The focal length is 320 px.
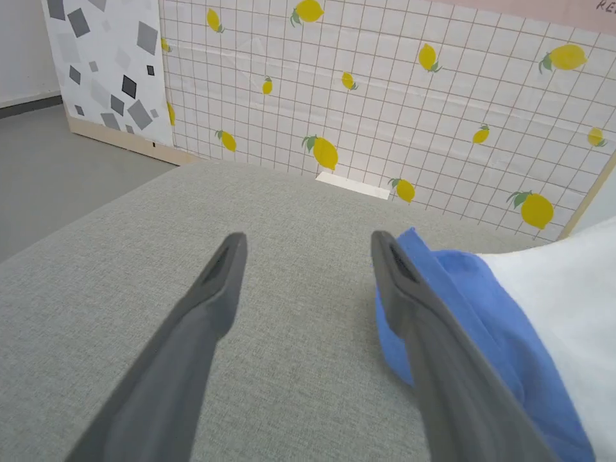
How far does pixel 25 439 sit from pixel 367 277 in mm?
257

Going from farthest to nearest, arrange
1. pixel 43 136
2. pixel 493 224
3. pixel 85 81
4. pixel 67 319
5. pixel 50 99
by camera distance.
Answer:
pixel 50 99, pixel 43 136, pixel 85 81, pixel 493 224, pixel 67 319

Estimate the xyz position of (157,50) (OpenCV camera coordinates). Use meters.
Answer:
(-0.488, -0.586, 0.972)

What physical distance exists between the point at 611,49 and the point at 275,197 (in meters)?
0.79

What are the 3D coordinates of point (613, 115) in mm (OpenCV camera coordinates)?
(681, -257, 690)

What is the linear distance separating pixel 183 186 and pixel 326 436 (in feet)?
1.07

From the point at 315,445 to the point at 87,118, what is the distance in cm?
152.0

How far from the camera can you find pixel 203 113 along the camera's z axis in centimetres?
104.4

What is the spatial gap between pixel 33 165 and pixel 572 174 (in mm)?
1726

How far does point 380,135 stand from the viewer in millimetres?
890

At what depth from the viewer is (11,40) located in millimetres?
1260

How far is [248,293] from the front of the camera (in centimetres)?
26.0

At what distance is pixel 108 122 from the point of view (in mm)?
1213

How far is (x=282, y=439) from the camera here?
17.8 centimetres

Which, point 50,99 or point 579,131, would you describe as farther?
point 50,99

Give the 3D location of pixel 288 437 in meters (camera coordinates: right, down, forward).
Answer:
(-0.011, 0.116, 0.179)

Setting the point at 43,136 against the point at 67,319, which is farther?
the point at 43,136

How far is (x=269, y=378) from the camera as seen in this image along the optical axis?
20.5cm

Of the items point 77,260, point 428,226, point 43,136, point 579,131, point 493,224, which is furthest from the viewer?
point 43,136

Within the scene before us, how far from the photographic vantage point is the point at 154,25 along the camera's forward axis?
0.93 m

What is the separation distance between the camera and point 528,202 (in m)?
0.85

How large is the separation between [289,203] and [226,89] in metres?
0.75

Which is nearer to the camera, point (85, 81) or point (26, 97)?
point (85, 81)
